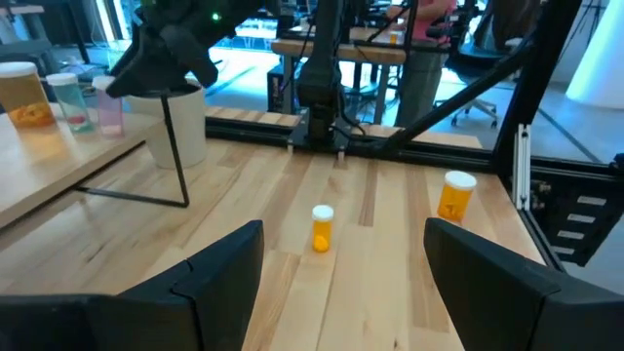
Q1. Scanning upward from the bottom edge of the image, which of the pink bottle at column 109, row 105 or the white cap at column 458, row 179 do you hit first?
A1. The white cap.

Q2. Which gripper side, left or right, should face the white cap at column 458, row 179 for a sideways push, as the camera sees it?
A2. Right.

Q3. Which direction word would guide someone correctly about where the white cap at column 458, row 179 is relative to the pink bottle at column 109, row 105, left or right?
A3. Right.

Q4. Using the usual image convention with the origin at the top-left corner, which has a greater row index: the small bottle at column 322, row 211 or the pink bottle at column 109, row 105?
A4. The small bottle.

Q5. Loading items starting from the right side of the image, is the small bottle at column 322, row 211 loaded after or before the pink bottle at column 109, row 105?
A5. Before.

